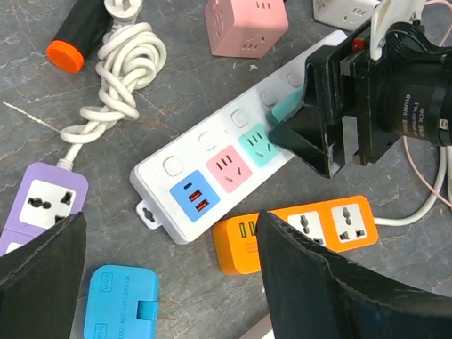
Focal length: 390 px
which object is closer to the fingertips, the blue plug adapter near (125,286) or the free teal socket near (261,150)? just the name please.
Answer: The blue plug adapter.
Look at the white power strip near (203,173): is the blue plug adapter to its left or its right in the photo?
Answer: Left.
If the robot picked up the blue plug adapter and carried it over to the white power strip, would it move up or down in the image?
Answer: Up.
